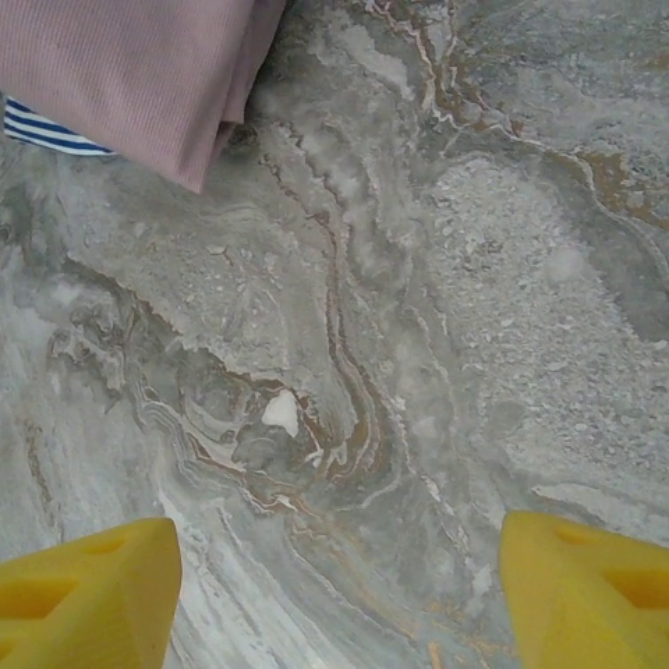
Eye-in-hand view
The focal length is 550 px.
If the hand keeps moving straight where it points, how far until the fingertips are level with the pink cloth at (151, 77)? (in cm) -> Still 20.5 centimetres.
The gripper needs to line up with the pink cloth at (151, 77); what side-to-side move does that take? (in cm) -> Around 8.4 centimetres left.
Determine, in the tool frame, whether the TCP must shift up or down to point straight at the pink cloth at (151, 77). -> It's up in the gripper's frame.
